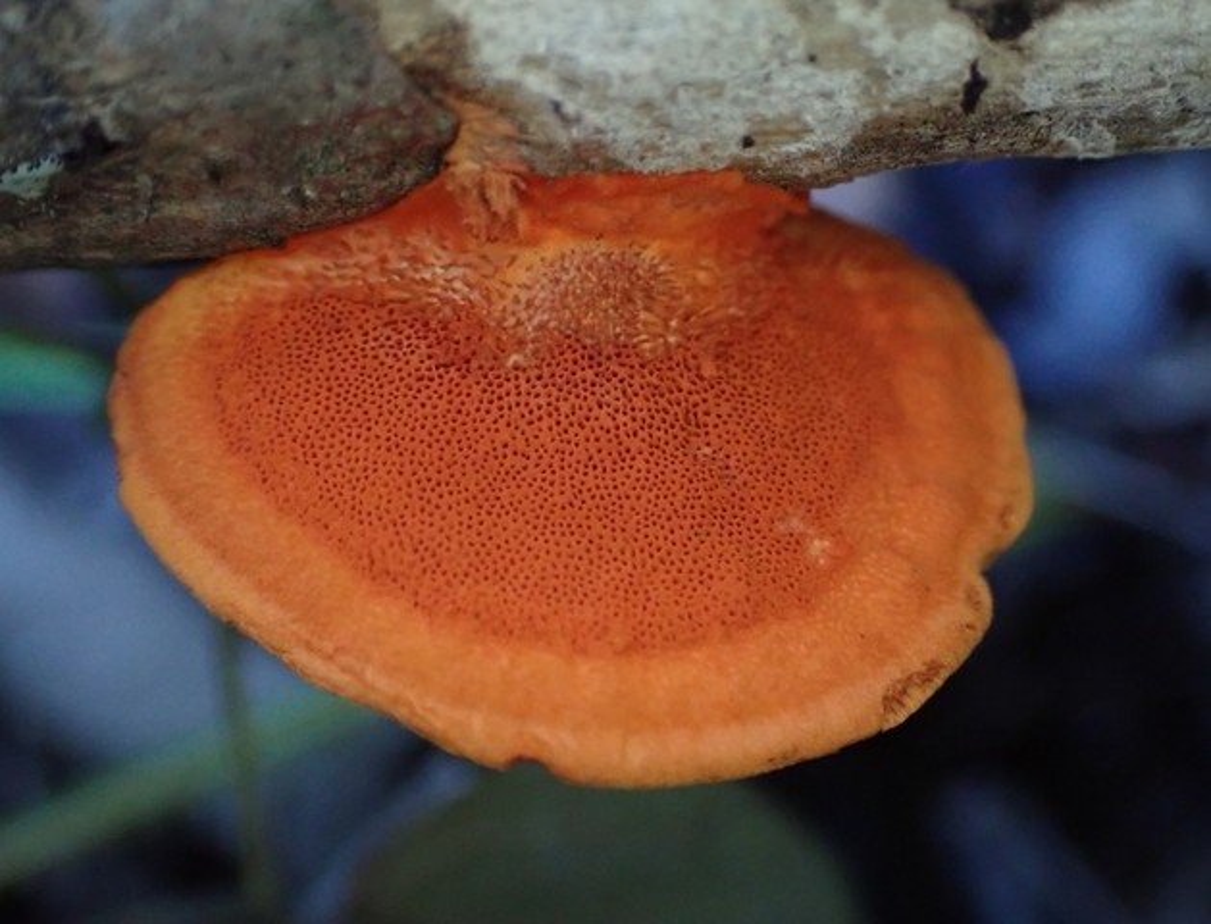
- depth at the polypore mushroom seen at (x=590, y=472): 7.2 centimetres
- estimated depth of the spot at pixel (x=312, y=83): 6.4 centimetres
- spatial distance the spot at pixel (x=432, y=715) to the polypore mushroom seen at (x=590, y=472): 1.1 centimetres
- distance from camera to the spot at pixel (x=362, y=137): 6.6 centimetres
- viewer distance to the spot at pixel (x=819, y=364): 7.8 centimetres
